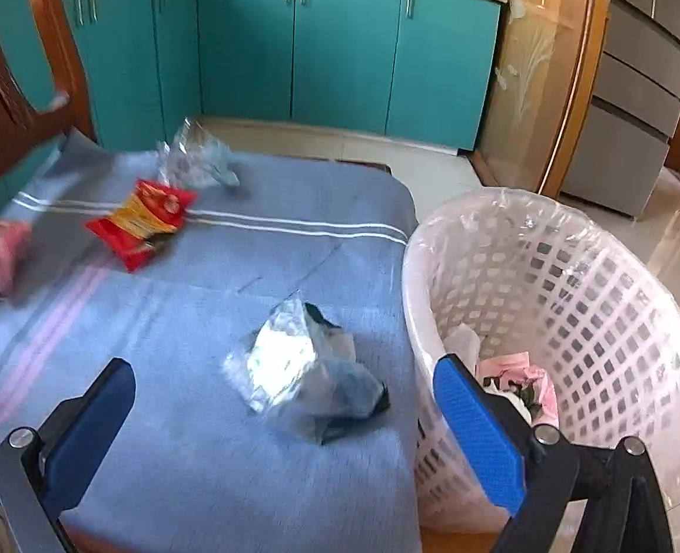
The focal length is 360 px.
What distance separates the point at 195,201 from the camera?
0.31m

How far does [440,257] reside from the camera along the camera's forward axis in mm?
244

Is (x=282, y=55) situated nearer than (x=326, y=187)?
No

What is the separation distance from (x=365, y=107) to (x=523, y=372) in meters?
1.34

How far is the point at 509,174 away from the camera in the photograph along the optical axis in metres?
1.16

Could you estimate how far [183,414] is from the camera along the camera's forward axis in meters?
0.17

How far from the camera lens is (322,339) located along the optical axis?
0.17 meters

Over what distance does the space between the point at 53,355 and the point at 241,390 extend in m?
0.14

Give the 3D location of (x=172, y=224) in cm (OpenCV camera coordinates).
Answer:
(-14.0, -4.3, 28.0)

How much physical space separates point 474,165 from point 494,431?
1585 millimetres

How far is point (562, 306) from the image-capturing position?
32.6 centimetres

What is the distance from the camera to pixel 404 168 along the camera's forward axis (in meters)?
1.38

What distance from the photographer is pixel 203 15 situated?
112.6cm

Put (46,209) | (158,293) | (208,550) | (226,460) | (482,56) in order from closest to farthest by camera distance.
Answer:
1. (208,550)
2. (226,460)
3. (158,293)
4. (46,209)
5. (482,56)

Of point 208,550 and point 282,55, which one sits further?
point 282,55

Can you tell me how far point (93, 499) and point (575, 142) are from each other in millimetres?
1436

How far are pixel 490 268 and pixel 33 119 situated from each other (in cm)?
49.8

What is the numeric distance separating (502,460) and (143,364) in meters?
0.19

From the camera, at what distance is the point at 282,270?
26.0 centimetres

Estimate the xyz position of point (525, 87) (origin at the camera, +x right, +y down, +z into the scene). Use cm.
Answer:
(66.3, -62.2, 100.5)

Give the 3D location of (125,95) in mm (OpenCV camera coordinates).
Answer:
(-630, -545, 852)

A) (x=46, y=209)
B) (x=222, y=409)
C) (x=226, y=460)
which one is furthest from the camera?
(x=46, y=209)

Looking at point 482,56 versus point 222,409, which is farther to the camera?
point 482,56
